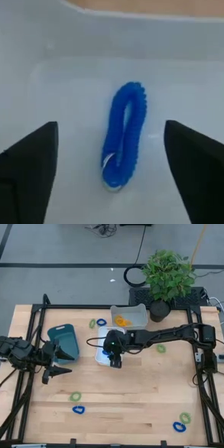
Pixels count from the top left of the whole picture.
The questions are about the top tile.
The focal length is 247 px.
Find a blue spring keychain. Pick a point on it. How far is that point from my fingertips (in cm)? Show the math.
Where the fingertips would meet: at (109, 131), depth ≈ 10.9 cm
Blue spring keychain: at (122, 133), depth ≈ 16.5 cm
Forward = object depth − fingertip depth = 16.5 − 10.9 = 5.6 cm
Right of the fingertips ≈ 1.4 cm
Down from the fingertips ≈ 1.1 cm
Total distance = √(forward² + right² + down²) = √(5.6² + 1.4² + 1.1²) = 5.9 cm
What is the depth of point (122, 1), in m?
0.197
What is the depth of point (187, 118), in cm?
17.6
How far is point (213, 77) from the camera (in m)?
0.182
